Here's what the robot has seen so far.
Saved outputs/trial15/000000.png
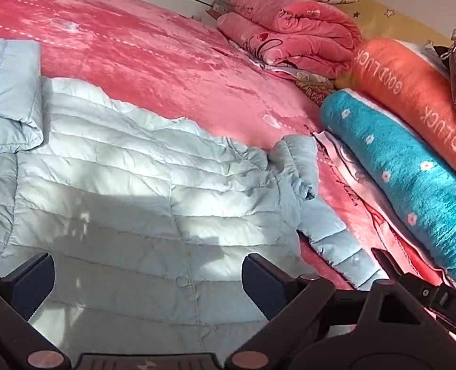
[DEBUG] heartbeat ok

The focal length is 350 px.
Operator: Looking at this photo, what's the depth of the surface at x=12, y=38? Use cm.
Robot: The depth of the surface at x=12, y=38 is 46.2 cm.
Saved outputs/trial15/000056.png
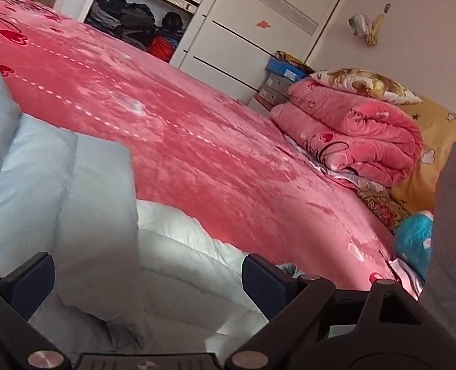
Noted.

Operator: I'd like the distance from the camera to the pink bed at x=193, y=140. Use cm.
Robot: The distance between the camera and the pink bed at x=193, y=140 comes out to 63.7 cm.
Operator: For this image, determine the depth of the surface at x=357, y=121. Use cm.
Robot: The surface at x=357, y=121 lies at roughly 114.3 cm from the camera.
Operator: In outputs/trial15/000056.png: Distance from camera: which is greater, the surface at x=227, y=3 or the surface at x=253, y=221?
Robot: In terms of distance to the camera, between the surface at x=227, y=3 and the surface at x=253, y=221 the larger belongs to the surface at x=227, y=3.
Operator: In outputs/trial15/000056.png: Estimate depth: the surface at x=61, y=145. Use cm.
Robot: The surface at x=61, y=145 appears at a camera distance of 21.9 cm.
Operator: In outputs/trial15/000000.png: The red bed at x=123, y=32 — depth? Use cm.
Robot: The estimated depth of the red bed at x=123, y=32 from the camera is 75.3 cm.
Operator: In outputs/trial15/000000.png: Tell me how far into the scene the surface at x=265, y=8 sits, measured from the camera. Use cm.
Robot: The distance between the lens and the surface at x=265, y=8 is 126.4 cm.
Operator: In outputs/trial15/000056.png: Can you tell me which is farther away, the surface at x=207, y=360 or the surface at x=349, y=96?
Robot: Between the surface at x=207, y=360 and the surface at x=349, y=96, the object deeper in the scene is the surface at x=349, y=96.
